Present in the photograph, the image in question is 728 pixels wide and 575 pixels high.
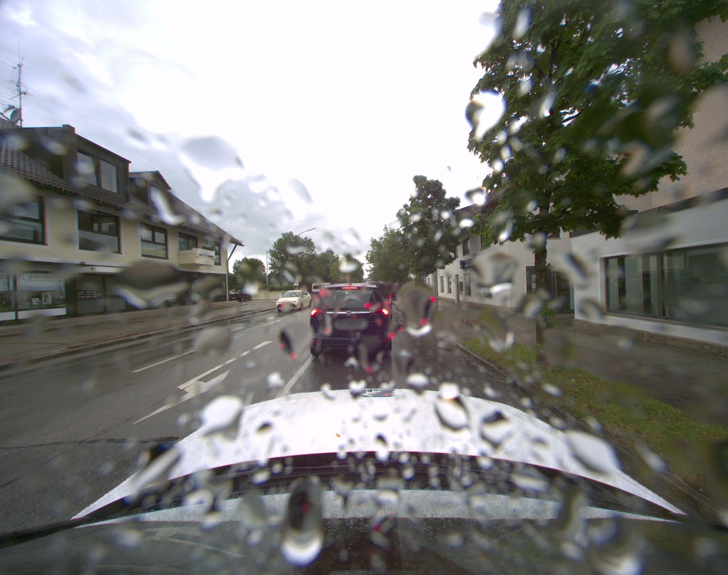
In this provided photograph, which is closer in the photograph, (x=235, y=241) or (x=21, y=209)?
(x=21, y=209)

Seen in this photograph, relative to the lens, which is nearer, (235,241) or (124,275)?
(124,275)

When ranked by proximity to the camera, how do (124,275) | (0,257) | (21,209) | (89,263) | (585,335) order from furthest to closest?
(124,275), (89,263), (21,209), (0,257), (585,335)

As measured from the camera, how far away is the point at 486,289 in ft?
54.7

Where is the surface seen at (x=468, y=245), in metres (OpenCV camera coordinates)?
(7.09, -2.86, 19.36)

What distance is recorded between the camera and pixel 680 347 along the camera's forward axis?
18.3 feet

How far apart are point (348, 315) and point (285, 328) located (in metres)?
5.69

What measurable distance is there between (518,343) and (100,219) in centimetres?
2258

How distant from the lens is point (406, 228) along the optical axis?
645 inches

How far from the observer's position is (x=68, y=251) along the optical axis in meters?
13.1

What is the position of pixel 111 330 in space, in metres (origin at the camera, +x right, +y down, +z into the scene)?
(-10.32, 1.75, 10.90)

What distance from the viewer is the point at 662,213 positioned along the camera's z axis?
19.4 ft

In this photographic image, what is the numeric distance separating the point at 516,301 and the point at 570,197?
1032 cm

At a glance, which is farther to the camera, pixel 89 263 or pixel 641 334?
pixel 89 263

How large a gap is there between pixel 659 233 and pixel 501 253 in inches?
311

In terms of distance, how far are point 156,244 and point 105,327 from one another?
8.20m

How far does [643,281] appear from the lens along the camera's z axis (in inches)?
504

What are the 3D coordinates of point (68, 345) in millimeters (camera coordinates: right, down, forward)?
(-9249, 1812, 8385)

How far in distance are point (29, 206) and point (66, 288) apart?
3731 millimetres

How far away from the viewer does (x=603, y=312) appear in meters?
7.54

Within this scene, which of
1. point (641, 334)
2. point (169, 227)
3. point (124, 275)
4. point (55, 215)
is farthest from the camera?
point (169, 227)

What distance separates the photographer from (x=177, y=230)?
20334 millimetres

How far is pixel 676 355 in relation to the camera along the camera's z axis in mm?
5095
